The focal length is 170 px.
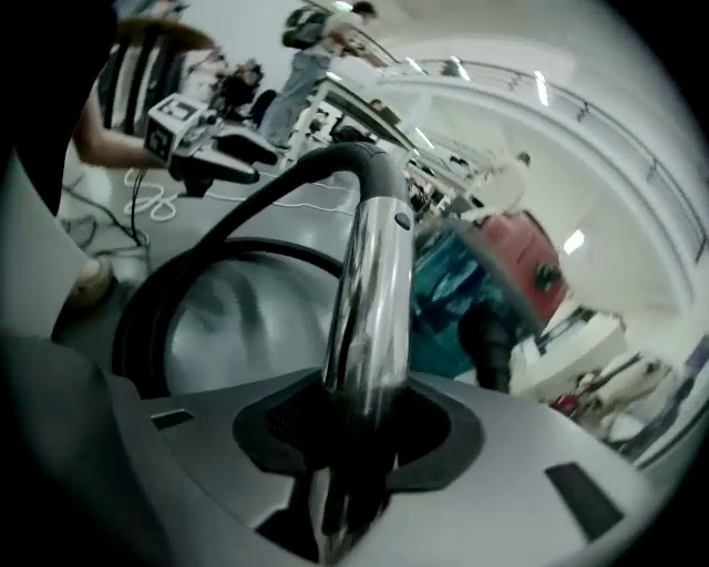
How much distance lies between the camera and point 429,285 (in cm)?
31.2

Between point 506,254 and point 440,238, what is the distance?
0.145 metres

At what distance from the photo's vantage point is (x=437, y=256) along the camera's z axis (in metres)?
0.316

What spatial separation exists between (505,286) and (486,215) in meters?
0.171

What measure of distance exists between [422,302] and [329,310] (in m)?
0.225

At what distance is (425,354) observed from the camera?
0.316 meters

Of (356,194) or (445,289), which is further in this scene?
(356,194)

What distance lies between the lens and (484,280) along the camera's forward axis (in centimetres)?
23.1

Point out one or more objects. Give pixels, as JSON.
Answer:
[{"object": "chrome wand", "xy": [370, 299]}]

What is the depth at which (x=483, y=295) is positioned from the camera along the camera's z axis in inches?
9.25

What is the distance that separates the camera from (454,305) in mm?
271

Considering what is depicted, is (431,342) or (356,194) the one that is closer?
(431,342)

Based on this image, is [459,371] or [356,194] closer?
[459,371]

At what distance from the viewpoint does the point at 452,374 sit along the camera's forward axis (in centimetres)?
31.2

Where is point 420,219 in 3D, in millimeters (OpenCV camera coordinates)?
(1051, -1131, 2646)

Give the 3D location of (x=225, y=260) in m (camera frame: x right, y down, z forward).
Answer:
(-0.307, -0.059, 0.326)

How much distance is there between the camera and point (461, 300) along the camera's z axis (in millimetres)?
263

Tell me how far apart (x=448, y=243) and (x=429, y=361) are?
9.61 inches
